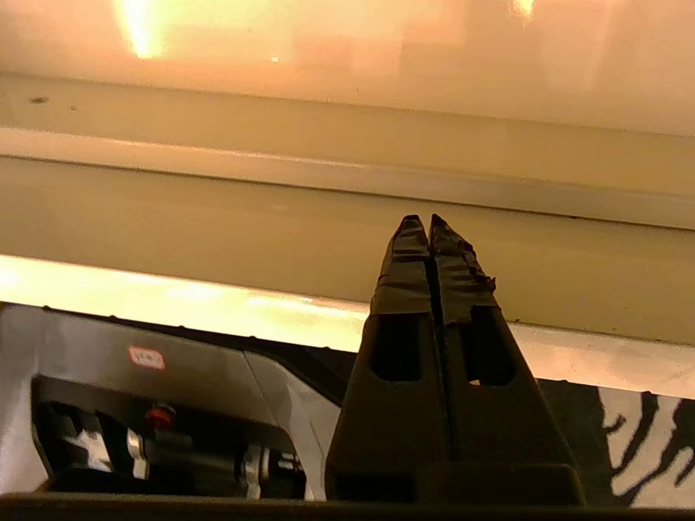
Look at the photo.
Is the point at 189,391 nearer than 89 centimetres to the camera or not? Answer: Yes.
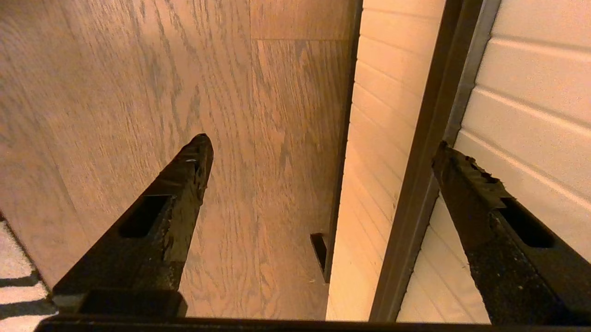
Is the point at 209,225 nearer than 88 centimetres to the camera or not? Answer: Yes.
